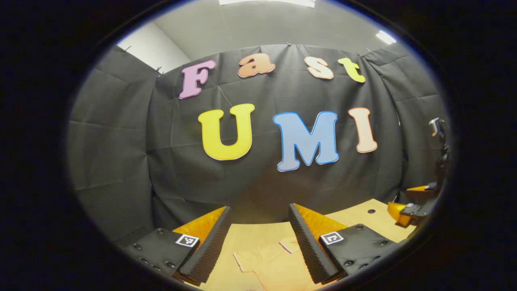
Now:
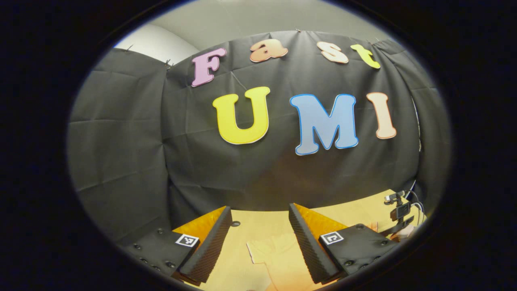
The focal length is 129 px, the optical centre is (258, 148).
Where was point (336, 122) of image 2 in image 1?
[317, 139]
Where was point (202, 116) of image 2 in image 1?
[188, 130]
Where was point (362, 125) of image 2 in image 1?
[342, 141]
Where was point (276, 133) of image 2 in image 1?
[259, 150]
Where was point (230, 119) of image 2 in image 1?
[214, 135]
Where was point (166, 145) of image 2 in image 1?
[150, 156]
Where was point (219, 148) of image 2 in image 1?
[202, 163]
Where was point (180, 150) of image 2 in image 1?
[164, 163]
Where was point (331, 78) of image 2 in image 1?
[314, 94]
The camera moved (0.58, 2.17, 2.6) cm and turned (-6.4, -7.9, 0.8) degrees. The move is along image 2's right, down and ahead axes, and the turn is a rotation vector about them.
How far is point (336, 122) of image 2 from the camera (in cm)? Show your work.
Same point in image 1: (317, 139)
Lens distortion: too large to triangulate
Depth by eye ≈ 60.5 cm
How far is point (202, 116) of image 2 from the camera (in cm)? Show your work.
Same point in image 1: (188, 130)
Lens distortion: too large to triangulate
Depth by eye ≈ 85.0 cm
